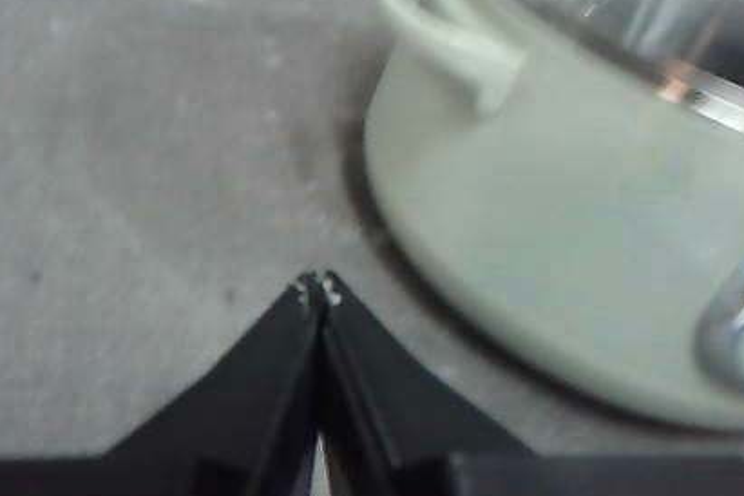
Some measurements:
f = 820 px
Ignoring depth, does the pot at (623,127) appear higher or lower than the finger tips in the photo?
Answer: higher
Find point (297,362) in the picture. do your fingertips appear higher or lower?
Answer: higher
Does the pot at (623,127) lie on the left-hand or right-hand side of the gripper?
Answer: right
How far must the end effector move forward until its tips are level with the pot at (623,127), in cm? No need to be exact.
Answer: 13 centimetres
